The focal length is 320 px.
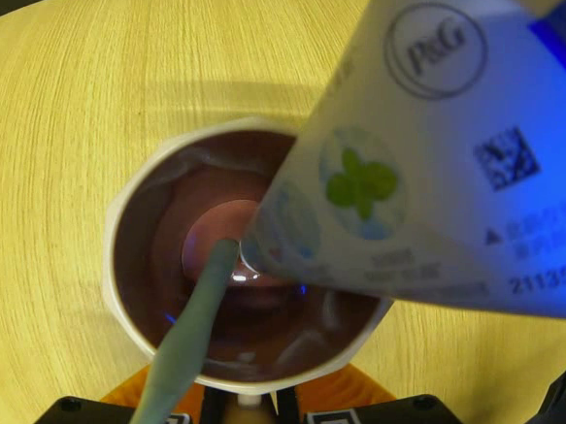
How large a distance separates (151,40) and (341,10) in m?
0.190

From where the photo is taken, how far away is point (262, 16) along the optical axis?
0.239m

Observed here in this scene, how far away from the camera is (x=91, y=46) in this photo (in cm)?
20.9

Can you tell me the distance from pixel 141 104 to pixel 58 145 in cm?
8.3

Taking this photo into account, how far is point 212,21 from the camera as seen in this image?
23.0cm

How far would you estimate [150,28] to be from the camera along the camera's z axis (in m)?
0.219

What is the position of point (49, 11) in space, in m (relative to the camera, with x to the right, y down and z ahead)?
(-0.245, -0.251, 0.192)

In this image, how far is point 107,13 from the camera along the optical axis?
0.687 feet

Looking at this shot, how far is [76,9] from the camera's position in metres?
0.201

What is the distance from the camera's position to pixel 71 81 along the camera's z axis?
0.686 feet

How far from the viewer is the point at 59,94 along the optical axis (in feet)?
0.684

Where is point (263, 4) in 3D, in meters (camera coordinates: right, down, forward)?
(-0.013, -0.229, 0.238)

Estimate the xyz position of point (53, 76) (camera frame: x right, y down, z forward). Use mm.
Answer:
(-210, -145, 204)

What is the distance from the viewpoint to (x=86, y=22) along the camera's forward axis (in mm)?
206

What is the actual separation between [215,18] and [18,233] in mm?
278
